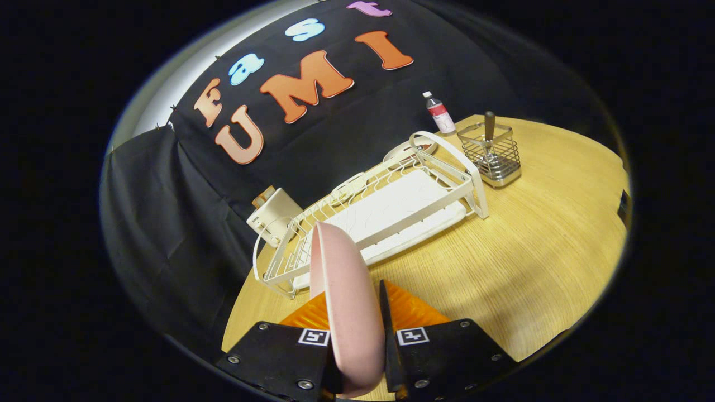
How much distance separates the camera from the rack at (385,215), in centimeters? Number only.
37.4

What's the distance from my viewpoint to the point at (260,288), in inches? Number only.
17.1

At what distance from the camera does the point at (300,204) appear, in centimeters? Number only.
91.6

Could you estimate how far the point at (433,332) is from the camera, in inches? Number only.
2.4

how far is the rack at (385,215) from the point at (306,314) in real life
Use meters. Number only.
0.302

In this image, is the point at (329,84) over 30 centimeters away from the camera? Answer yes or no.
Yes.

